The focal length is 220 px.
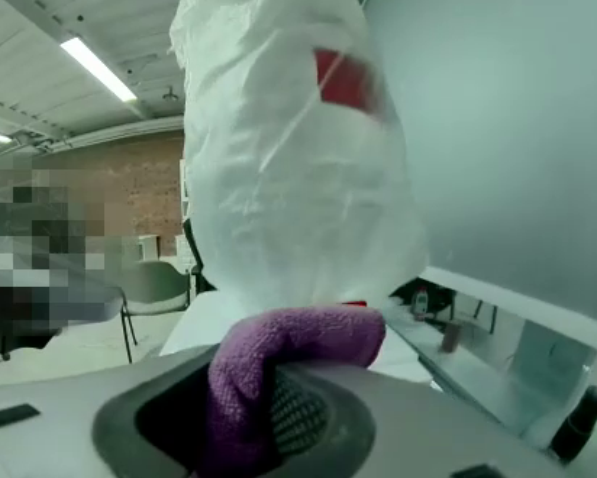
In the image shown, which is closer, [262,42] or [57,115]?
[262,42]

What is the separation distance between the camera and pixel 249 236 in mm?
175

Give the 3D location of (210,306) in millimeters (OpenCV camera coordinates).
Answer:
(-137, 110, 325)

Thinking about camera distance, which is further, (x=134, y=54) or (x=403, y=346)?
(x=134, y=54)

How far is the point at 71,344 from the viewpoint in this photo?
1084 millimetres

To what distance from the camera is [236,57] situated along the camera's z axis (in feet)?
0.46

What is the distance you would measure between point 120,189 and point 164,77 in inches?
75.74

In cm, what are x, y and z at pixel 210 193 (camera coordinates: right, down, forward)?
(-7.4, -4.0, 17.5)

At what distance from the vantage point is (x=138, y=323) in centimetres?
159.4

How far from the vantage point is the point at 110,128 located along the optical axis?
236.4cm

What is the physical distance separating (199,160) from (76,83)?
3281 millimetres

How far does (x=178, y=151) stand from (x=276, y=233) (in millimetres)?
3541

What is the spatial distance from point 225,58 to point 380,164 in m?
0.15

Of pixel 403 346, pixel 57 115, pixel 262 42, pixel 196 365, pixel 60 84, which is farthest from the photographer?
pixel 57 115

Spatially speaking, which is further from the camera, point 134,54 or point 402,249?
point 134,54

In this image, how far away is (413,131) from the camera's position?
73.4cm

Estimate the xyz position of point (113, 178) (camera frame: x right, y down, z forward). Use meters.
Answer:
(-2.966, -1.008, 2.701)

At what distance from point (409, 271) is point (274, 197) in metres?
0.15

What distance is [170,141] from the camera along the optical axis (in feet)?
9.36

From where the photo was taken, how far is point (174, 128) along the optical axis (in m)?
2.73

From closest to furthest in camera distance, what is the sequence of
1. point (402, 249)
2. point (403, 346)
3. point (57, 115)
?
1. point (402, 249)
2. point (403, 346)
3. point (57, 115)

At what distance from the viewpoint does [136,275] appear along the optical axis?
0.95 meters

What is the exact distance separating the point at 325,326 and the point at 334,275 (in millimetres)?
105
